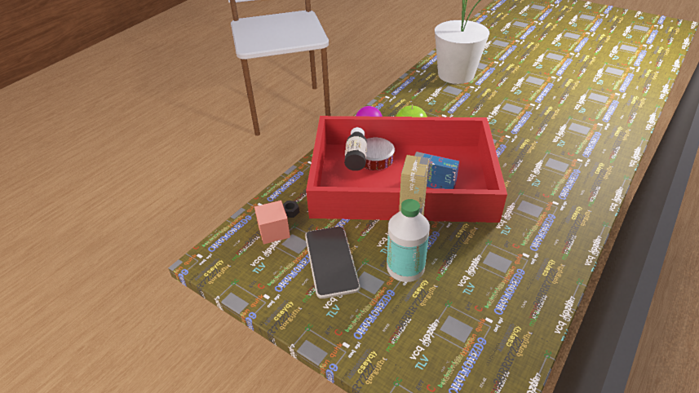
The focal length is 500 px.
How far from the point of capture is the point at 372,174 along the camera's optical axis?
1.10m

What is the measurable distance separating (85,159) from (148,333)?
3.864 ft

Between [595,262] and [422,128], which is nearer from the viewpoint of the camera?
[595,262]

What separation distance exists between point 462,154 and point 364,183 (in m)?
0.25

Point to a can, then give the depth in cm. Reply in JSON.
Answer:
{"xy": [378, 154], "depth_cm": 109.7}

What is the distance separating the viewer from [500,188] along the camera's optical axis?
3.110 feet

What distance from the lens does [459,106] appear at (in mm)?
1303

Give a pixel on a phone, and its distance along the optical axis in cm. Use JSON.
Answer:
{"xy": [331, 262], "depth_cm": 91.0}

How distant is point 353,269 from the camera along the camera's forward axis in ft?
2.94

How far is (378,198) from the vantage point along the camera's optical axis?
961mm

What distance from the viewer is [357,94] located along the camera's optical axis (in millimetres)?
2876

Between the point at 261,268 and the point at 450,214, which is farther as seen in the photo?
the point at 450,214

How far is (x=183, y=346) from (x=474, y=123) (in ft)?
4.00

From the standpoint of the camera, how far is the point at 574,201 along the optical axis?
3.362 ft

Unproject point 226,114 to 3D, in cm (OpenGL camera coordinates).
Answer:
(-68.1, 45.4, -275.8)

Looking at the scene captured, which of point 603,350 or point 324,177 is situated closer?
point 603,350

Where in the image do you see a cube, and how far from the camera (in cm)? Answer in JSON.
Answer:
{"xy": [272, 222], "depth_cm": 93.0}

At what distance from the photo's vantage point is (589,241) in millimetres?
943

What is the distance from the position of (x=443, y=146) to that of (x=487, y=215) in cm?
25.5

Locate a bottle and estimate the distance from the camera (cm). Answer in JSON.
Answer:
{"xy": [407, 242], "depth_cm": 81.5}

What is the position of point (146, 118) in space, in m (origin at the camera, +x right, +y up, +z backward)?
(-1.120, 0.430, -2.749)
